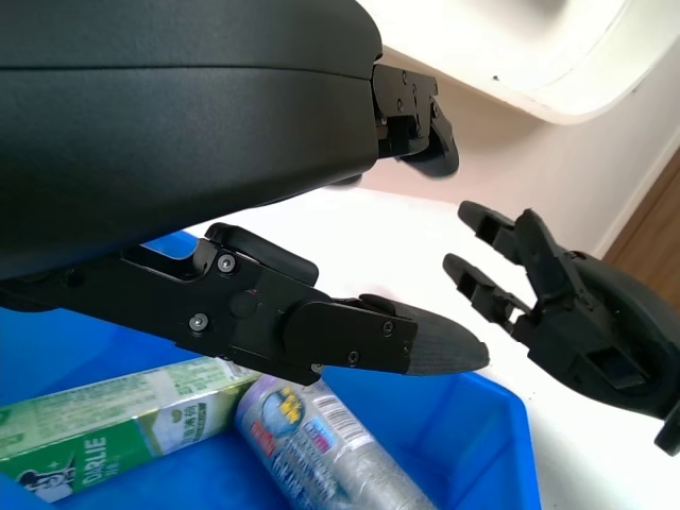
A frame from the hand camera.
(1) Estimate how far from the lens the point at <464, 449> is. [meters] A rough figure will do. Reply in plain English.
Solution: The range from the camera to the point at <464, 449> is 0.27 m.
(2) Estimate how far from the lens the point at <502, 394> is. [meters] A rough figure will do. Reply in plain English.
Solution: The range from the camera to the point at <502, 394> is 0.25 m.
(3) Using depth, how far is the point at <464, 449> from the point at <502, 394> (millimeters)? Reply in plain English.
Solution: The actual distance between the point at <464, 449> and the point at <502, 394> is close to 46 mm.
